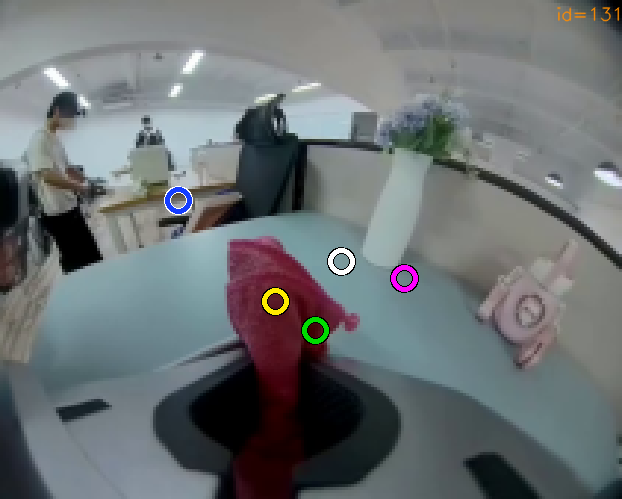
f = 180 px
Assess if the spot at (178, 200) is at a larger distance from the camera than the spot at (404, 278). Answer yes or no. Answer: yes
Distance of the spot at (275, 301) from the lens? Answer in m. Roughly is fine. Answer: 0.09
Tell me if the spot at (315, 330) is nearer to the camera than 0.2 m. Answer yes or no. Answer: yes
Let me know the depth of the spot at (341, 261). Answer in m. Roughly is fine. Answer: 0.39
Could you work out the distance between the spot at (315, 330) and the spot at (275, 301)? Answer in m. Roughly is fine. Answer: 0.03
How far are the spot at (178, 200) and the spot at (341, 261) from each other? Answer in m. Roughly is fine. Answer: 0.96
